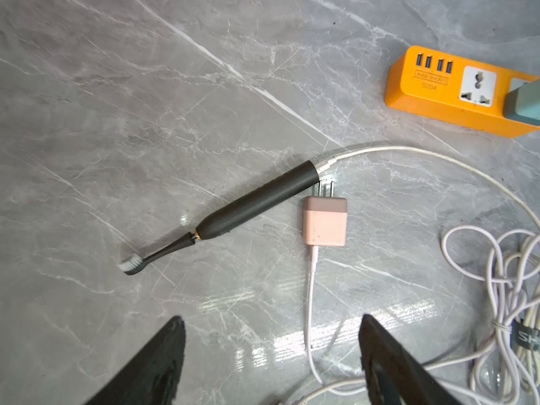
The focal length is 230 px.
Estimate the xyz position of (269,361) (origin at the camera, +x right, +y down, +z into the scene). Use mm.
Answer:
(0, 160, 247)

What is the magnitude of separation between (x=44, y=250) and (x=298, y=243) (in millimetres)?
272

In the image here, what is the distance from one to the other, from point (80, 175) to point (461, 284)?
0.436m

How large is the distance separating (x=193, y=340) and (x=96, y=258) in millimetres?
132

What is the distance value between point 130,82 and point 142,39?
0.156 ft

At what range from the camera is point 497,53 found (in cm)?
25.7

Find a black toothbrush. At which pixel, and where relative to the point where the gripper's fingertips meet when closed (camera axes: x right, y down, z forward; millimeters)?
[258, 206], offset (-14, -45, 135)

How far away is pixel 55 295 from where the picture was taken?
0.812 ft

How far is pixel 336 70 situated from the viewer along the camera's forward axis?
254 mm

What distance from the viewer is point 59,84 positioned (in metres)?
0.252

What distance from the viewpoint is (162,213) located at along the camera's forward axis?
250mm

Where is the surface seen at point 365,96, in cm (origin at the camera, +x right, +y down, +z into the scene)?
(10.9, -11.3, 25.4)

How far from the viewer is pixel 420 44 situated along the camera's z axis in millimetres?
256

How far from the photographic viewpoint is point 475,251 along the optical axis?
0.827ft

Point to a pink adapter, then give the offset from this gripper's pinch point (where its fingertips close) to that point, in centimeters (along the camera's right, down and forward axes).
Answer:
(325,221), offset (5.3, -3.2, 12.8)

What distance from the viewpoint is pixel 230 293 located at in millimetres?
248
